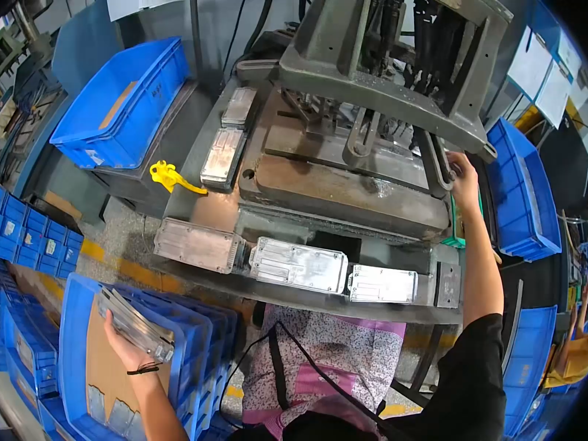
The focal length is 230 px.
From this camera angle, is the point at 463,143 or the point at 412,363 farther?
the point at 412,363

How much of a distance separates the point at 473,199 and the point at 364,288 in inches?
11.24

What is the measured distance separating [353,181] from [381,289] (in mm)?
216

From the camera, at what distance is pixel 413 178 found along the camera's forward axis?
42.4 centimetres

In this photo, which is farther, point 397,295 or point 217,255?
point 397,295

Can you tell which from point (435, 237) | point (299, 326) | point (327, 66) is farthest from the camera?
point (299, 326)

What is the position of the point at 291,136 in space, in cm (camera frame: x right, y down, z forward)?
(-0.3, -16.5, 42.4)

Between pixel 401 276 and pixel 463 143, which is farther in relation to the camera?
pixel 401 276

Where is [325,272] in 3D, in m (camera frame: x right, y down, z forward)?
(0.052, 0.084, 0.359)

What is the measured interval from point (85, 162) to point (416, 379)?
5.539 ft

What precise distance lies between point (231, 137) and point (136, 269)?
1.05 meters

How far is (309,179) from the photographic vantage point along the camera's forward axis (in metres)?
0.40

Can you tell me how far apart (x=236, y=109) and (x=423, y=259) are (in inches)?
24.59

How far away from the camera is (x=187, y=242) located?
35.8 cm

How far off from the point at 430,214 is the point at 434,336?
84.7cm

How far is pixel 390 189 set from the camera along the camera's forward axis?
1.342 ft

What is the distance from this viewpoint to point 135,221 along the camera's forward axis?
117.3 cm

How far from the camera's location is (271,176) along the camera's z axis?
0.40 metres

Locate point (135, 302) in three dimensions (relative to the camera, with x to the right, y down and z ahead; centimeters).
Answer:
(-30.8, 16.3, 34.1)

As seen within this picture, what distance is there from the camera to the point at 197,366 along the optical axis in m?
0.45

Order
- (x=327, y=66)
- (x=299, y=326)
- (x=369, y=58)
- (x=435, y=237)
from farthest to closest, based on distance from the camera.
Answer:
(x=299, y=326)
(x=435, y=237)
(x=369, y=58)
(x=327, y=66)

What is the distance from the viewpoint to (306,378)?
43.7cm

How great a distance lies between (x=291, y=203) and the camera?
430mm
